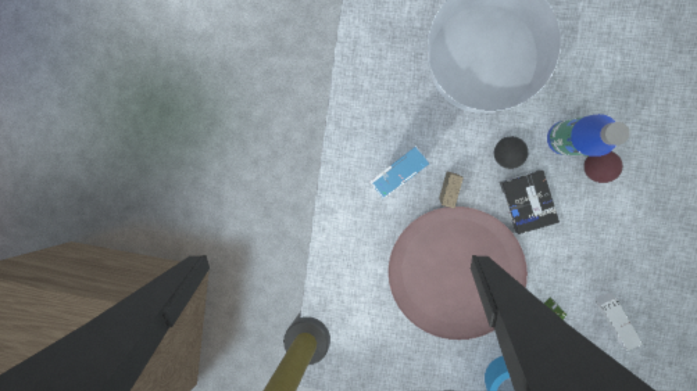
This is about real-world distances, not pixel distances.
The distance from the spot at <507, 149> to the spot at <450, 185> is 11.4 centimeters.
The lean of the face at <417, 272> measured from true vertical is 90°.
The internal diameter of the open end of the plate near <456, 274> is 24.9 centimeters.
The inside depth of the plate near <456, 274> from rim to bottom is 1.4 centimeters.
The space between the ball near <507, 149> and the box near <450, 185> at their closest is 6.6 centimeters.
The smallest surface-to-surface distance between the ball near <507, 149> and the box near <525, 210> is 1.9 centimeters.
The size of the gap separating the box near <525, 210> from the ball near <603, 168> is 6.4 centimeters.
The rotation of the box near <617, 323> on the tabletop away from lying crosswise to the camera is 59°.
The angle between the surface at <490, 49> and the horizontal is 0°.
